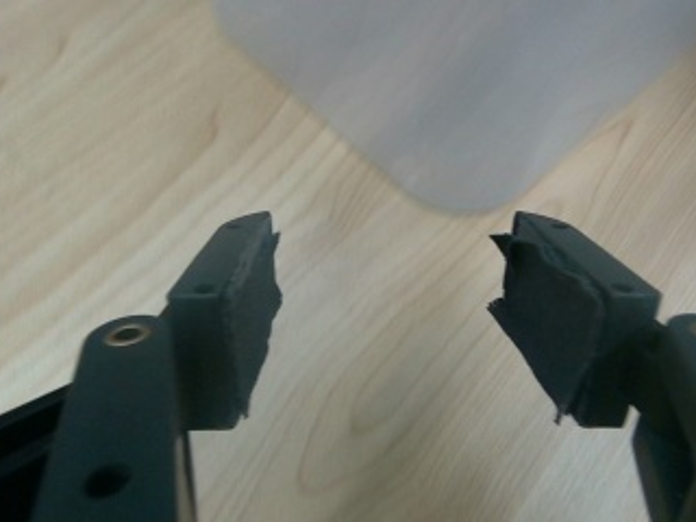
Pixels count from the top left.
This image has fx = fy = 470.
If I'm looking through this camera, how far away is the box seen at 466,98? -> 7.4 inches
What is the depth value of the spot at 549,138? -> 7.0 inches
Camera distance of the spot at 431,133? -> 7.2 inches
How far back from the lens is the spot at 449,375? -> 5.6 inches
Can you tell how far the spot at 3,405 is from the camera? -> 5.9 inches
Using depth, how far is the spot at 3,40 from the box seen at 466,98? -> 8.8 inches
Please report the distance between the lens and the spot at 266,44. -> 8.4 inches
